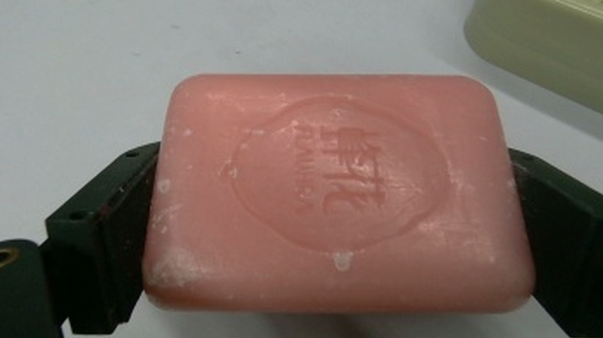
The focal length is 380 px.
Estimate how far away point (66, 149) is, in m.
0.150
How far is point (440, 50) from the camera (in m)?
0.154
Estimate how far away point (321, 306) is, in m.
0.065
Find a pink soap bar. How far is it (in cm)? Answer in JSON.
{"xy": [335, 207], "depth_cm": 6.9}
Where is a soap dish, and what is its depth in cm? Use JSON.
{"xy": [562, 23], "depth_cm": 12.1}
